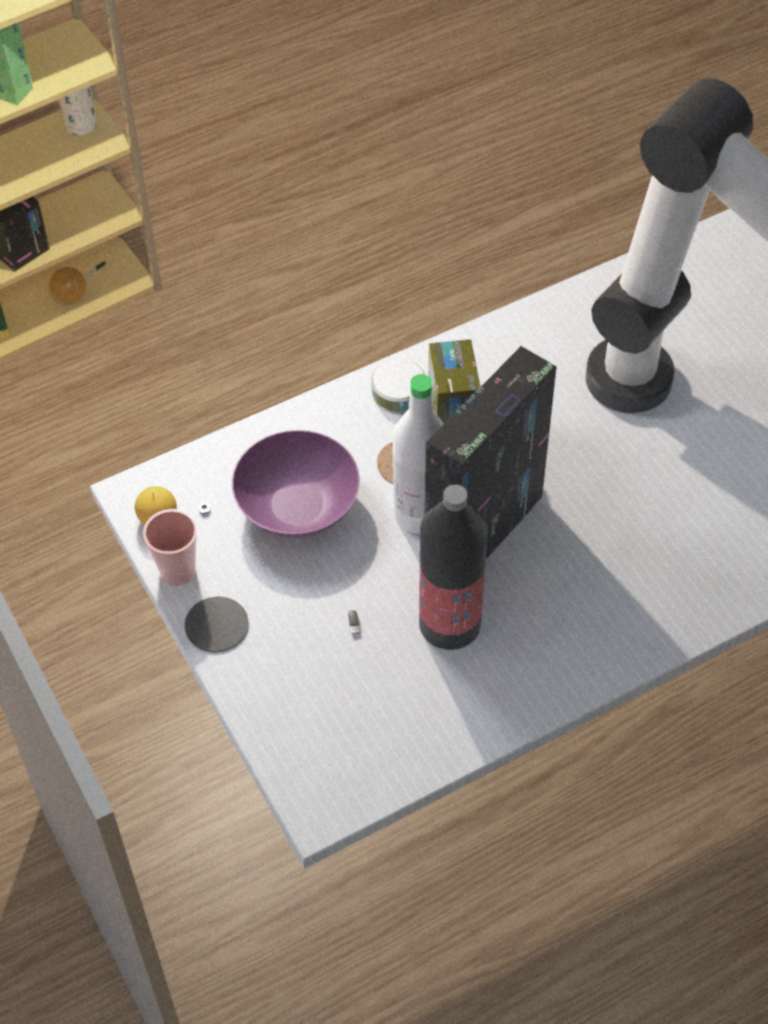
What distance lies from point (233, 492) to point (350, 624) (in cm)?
26.1

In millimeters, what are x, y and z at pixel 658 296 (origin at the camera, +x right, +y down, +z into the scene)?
(391, -307, 2493)

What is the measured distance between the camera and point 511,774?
329.3 cm

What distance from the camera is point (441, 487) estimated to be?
2319mm

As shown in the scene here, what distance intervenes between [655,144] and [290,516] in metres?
0.754

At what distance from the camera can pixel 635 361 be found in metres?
2.615

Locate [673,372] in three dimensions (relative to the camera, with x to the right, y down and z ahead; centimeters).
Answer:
(44.3, -21.4, 267.9)

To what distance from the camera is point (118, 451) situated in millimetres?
3740

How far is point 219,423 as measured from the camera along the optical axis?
3.781m

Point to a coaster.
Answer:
(216,624)

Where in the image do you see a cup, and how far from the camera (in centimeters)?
(172, 545), 251.0 centimeters

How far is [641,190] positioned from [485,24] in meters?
0.701

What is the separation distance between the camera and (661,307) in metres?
2.520

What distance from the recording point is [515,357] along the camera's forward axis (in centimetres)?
234.7

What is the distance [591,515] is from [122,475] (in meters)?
0.700

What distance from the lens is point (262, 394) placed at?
3826 mm

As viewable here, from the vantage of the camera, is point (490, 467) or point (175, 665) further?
point (175, 665)

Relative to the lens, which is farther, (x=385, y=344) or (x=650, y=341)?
(x=385, y=344)

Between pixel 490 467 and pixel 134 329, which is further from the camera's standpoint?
pixel 134 329
